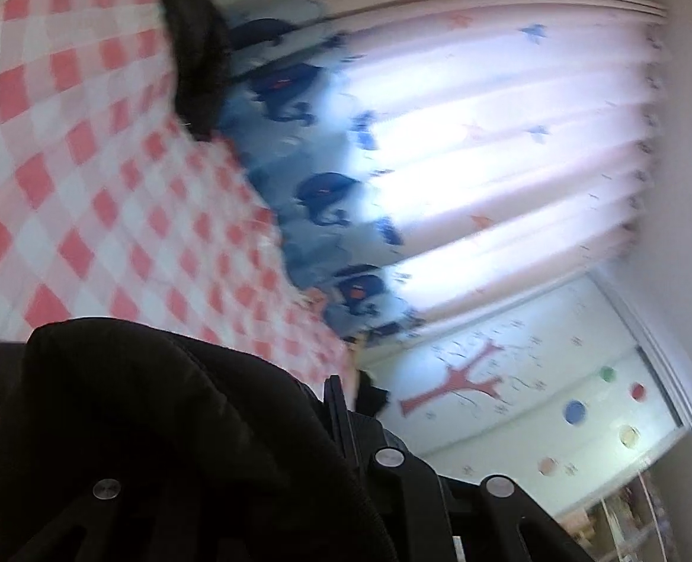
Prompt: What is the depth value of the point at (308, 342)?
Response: approx. 1309mm

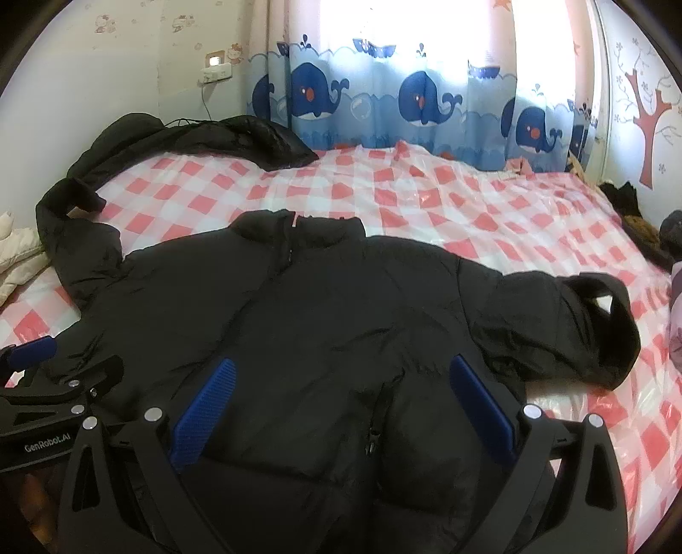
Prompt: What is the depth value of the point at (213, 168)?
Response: approx. 639mm

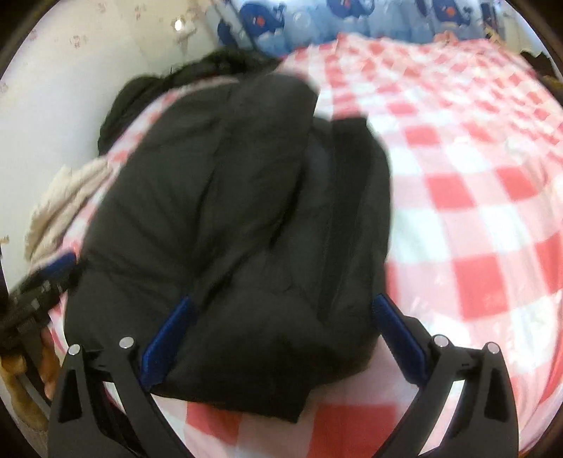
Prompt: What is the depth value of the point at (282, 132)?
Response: approx. 131mm

